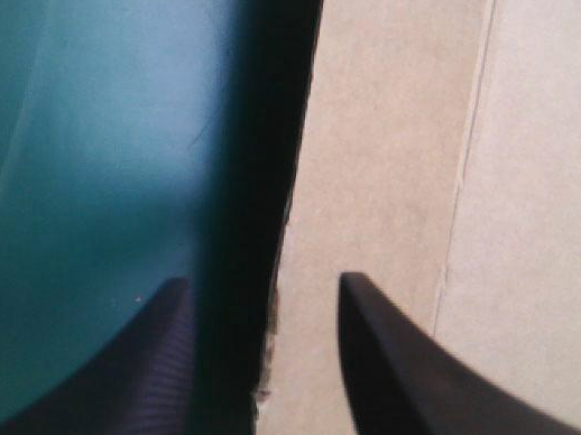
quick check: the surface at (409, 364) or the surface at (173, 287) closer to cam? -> the surface at (409, 364)
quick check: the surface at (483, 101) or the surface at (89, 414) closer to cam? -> the surface at (89, 414)
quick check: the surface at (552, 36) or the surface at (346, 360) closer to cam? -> the surface at (346, 360)
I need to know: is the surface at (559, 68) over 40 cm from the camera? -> no
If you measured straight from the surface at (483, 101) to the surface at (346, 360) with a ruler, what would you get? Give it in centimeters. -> 13.9 cm
